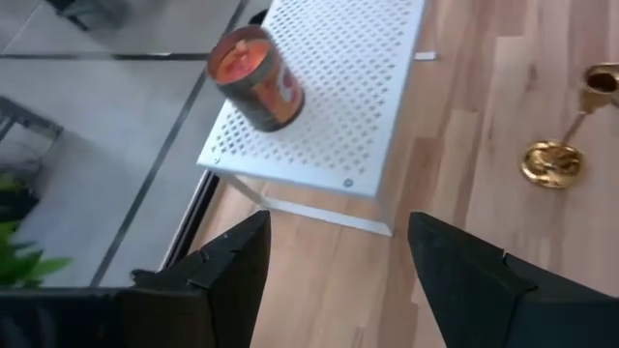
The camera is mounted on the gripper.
1. so is the shorter gold candle stick holder seen at 559,154 left of the tool tip or what
Yes or no?
No.
2. Give the straight-line distance between the white rack seen at 338,115 and the tool tip. [centimeters] Roughly is fine. Digits only.
25
3. Robot, how far forward along the approach axis is the shorter gold candle stick holder seen at 559,154 from your fingertips in centimeters? Roughly is fine. Digits only.
27
